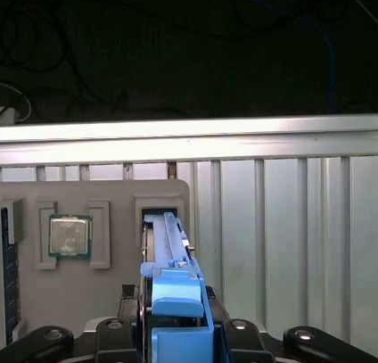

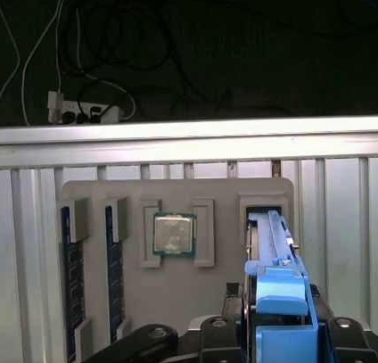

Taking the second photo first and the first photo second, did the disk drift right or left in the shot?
left
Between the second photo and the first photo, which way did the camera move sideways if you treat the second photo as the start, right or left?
right
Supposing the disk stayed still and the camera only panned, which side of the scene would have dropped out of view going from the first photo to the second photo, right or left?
right
